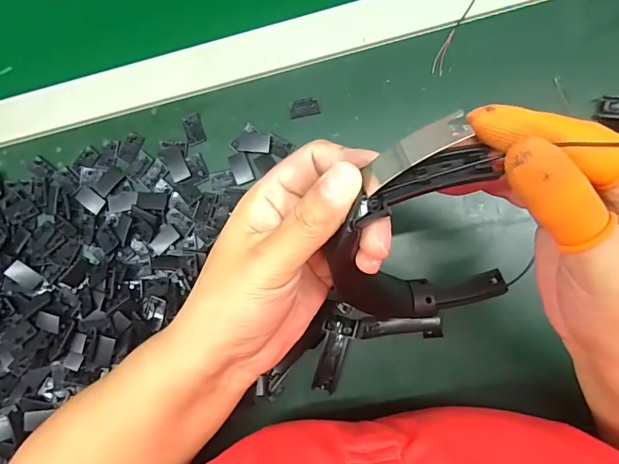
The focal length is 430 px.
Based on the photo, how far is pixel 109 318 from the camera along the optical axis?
1.159 feet

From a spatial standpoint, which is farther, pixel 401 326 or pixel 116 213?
pixel 116 213

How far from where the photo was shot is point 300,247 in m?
0.185

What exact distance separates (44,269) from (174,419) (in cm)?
21.9

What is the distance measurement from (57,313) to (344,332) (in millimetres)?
237

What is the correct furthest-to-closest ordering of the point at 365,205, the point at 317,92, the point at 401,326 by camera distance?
the point at 317,92
the point at 401,326
the point at 365,205

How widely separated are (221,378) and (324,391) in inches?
5.49

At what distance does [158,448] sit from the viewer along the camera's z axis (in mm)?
248

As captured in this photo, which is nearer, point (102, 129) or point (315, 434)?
point (315, 434)

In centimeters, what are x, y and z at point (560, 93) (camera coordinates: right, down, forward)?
(19.4, -10.7, 33.7)

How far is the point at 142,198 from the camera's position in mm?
366

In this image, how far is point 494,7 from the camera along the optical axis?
35.0 cm

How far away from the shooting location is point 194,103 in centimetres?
37.2

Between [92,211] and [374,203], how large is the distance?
0.283m

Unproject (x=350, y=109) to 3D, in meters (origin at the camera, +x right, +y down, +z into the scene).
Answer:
(0.034, -0.102, 0.360)

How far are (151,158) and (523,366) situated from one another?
341mm

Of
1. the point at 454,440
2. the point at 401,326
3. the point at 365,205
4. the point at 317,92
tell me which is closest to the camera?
the point at 365,205

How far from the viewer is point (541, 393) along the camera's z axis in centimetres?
31.7

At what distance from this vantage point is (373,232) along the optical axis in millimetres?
183

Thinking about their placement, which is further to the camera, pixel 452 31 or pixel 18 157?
pixel 18 157

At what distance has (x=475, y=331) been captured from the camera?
0.340 m

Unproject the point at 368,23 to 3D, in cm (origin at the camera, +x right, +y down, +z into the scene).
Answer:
(4.9, -17.3, 35.9)

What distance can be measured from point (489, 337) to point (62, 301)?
13.71 inches
